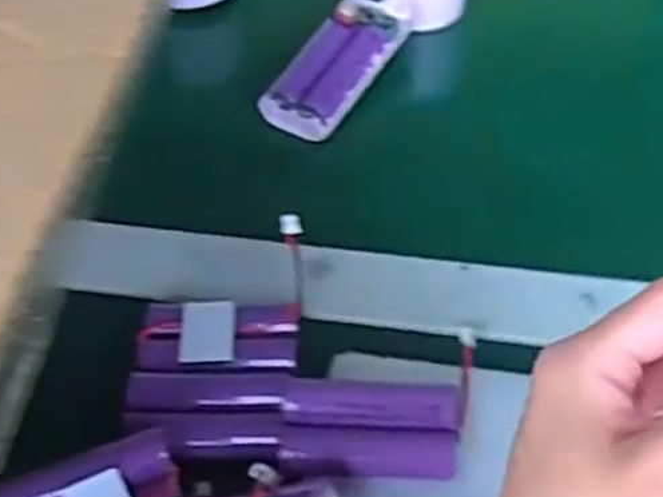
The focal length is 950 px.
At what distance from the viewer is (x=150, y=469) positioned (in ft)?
1.175

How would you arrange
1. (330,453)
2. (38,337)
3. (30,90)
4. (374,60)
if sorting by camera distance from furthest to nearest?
(374,60) > (330,453) > (30,90) > (38,337)

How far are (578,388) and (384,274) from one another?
19.6cm

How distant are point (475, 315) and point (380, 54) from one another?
17.1 cm

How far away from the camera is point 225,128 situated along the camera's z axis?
23.31 inches

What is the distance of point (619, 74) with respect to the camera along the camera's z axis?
2.881 ft

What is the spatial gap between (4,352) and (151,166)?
0.367 m

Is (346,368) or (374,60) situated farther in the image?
(374,60)

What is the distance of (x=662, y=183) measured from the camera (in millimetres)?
890

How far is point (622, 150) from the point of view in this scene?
0.896m

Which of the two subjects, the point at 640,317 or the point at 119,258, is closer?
the point at 640,317

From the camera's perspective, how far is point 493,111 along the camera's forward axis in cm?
91.0

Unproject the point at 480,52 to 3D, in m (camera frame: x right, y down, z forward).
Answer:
(0.142, -0.186, 0.897)

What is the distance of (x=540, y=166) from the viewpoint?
91.5 centimetres

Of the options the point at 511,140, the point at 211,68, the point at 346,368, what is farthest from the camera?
the point at 511,140

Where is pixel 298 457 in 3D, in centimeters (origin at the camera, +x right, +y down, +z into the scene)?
(-1.2, 7.8, 35.9)

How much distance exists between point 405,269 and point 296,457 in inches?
4.74

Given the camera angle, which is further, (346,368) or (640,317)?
(346,368)

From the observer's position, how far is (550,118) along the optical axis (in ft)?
2.969

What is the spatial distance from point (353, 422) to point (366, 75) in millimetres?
219

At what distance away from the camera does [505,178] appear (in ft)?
3.014

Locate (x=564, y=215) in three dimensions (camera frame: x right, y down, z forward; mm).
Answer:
(227, -32, 920)

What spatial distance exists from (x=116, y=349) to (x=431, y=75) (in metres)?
0.271
